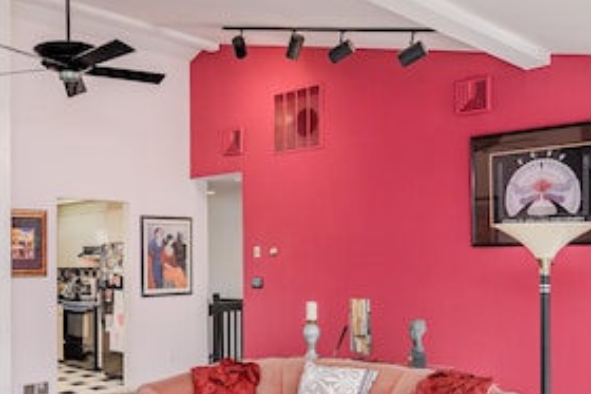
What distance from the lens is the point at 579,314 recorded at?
4.89 metres

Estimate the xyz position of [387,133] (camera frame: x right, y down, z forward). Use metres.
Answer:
(0.74, -0.51, 5.86)

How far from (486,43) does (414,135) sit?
52.5 inches

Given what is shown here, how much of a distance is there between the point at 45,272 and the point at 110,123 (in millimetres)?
1699

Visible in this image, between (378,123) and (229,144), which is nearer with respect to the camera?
(378,123)

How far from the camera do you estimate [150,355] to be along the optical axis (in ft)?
22.5

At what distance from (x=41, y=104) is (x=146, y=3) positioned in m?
1.43

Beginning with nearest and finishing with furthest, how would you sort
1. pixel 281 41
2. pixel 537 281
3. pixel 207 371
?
pixel 207 371 < pixel 537 281 < pixel 281 41

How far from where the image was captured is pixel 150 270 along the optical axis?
6.92 meters

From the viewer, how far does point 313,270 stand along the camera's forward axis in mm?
6188

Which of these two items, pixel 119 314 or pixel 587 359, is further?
pixel 119 314

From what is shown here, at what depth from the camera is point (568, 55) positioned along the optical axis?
199 inches

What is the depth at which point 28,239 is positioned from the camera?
5.81m

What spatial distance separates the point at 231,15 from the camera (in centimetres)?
567

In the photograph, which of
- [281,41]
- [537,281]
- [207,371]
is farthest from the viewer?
[281,41]

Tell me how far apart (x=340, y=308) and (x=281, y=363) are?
161cm

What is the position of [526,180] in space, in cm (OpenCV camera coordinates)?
(163, -10, 513)

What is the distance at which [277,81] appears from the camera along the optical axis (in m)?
6.67

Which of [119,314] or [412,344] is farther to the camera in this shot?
[119,314]

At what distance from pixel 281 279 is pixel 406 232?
4.52ft

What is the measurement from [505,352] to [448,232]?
1.00 metres

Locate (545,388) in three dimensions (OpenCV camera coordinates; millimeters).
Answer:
(1316, 1042, 3711)

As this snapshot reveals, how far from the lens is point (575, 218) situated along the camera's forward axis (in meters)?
4.95
